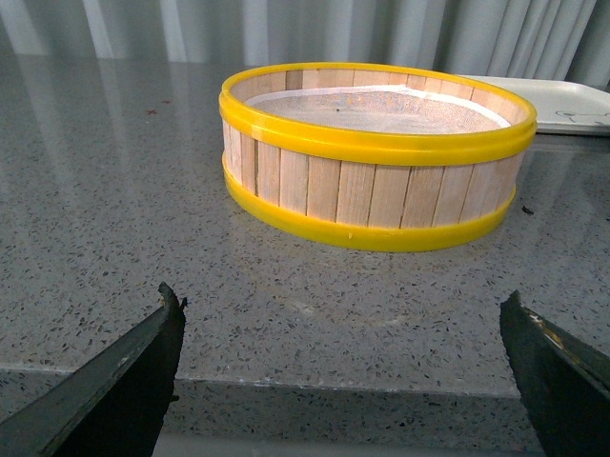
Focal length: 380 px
**Question:** Relative to the camera, is pixel (114, 173) farther off than pixel (411, 244)? Answer in JSON.
**Answer:** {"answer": true}

**Question:** Relative to the camera, is pixel (545, 205) farther off than pixel (586, 17)? Answer in JSON.
**Answer:** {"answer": false}

**Question:** Relative to the camera, is pixel (62, 329) farther off than pixel (548, 385)? Answer in JSON.
**Answer:** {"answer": true}

**Question:** Depth reading at pixel (217, 433), in meters? Answer in JSON.
**Answer:** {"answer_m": 0.157}

**Question:** Measure pixel (411, 244) to pixel (586, 17), straight line. I need it in meters. Answer in JSON.
**Answer:** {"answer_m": 0.715}

**Question:** Estimate how far pixel (545, 205) lies from pixel (62, 329) in the physical scene. I need it in meters. Answer in JSON.
**Answer:** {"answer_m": 0.311}

